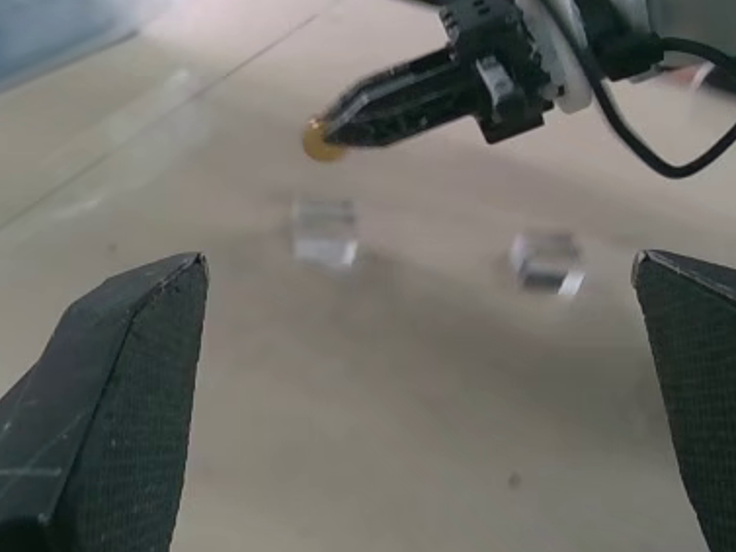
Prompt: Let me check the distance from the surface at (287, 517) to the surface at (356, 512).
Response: ~23 mm

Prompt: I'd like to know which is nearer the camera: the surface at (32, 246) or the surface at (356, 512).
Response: the surface at (356, 512)

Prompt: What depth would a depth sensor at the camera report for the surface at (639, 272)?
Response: ~107 mm

